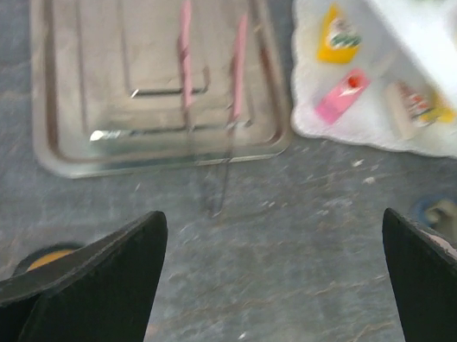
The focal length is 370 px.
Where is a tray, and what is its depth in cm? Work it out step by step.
Location: (105, 7)
Opposite edges: (32, 71), (279, 66)
Size in the image = sqrt((279 - 32)^2 + (71 - 66)^2) = 247 px
Physical size ≈ 25.9 cm
Depth = focal length * physical size / size in the image = 370 * 25.9 / 247 = 38.8 cm
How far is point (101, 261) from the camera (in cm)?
9.5
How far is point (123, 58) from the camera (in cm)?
40.4
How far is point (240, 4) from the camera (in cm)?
46.7
